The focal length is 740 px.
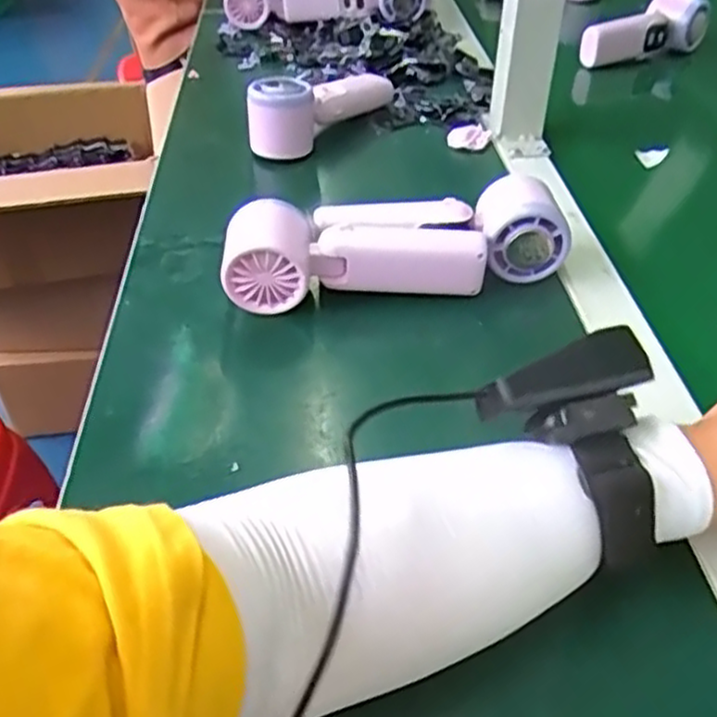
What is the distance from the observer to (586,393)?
0.992 ft

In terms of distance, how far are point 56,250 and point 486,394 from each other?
89.2cm

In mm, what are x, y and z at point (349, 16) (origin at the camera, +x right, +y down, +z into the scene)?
(-10, -391, 848)

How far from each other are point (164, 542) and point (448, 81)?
2.174 ft

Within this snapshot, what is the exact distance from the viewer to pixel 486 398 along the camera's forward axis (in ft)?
1.02

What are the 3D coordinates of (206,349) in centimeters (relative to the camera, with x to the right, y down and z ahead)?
(-9.4, -0.5, 45.8)

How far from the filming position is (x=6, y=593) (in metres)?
0.18

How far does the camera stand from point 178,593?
212 millimetres

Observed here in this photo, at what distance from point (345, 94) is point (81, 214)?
0.46 m

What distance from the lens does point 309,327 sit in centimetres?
48.2

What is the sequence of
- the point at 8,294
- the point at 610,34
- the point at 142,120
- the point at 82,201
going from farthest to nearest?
the point at 142,120, the point at 8,294, the point at 82,201, the point at 610,34

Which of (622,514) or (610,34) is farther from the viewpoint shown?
(610,34)

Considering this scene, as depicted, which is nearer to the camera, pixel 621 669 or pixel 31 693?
pixel 31 693

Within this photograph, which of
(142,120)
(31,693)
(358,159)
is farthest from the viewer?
(142,120)

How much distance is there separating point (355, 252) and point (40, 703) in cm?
33.3

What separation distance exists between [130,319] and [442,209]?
0.710 feet

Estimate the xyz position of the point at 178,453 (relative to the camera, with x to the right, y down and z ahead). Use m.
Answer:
(-0.094, 0.050, 0.388)

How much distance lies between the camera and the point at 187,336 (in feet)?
1.53

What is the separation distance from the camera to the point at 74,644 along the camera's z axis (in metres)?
0.19

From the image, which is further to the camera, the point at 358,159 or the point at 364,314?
the point at 358,159

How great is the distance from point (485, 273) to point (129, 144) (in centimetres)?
100.3

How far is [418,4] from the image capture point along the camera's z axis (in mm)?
860

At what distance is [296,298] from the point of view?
473 millimetres
